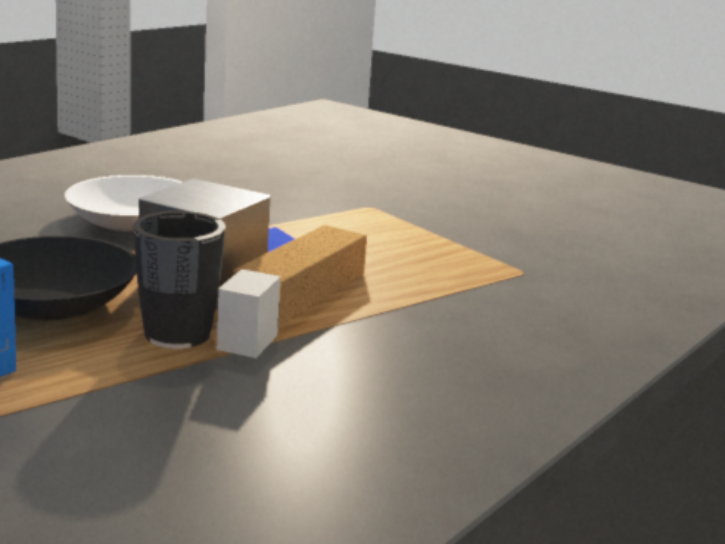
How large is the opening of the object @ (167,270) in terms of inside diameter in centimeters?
5.3
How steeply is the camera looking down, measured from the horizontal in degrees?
21
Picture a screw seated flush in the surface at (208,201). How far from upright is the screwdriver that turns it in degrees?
0
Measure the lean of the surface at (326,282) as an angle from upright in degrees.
0
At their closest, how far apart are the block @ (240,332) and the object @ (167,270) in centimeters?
0.6
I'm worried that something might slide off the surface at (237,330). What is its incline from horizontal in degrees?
90
